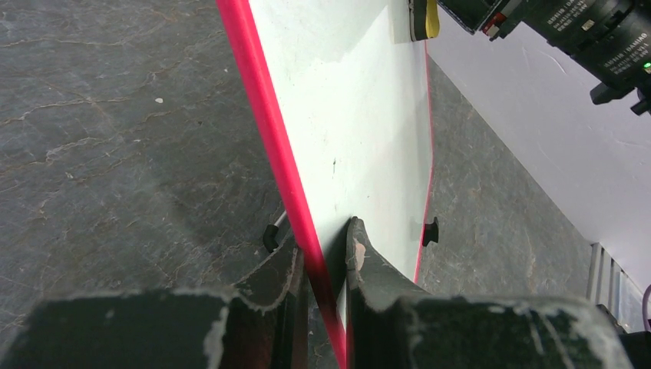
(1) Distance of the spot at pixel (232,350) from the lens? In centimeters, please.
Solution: 3.8 cm.
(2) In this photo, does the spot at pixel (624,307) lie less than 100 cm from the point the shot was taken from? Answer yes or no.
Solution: Yes.
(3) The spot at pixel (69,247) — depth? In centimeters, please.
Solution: 22.6 cm.
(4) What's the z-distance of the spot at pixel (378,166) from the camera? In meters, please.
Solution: 0.190 m.
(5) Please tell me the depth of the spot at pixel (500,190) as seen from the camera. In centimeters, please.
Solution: 60.6 cm.
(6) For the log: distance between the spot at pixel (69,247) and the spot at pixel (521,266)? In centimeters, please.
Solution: 56.2 cm.
